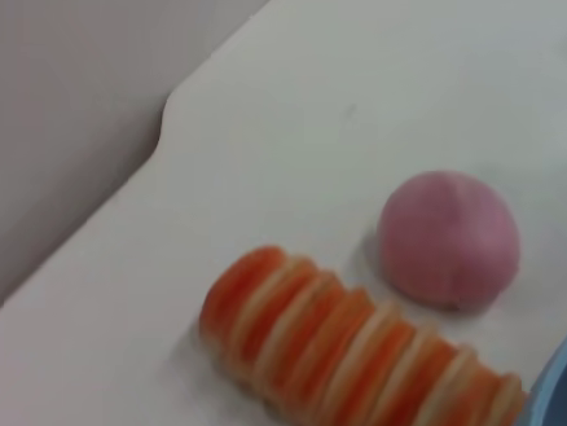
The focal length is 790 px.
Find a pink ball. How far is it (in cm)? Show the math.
Position in the image: (449, 240)
Endpoints: (377, 230), (519, 251)
Size in the image = √((519 − 377)² + (251 − 230)²) = 144 px
True size ≈ 6.3 cm
Depth = focal length × true size ÷ size in the image = 790 × 6.3 ÷ 144 = 34.6 cm
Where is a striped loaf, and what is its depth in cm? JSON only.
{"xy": [359, 364], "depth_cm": 30.0}
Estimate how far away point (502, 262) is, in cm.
34.5
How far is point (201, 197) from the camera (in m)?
0.413
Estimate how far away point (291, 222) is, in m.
0.400
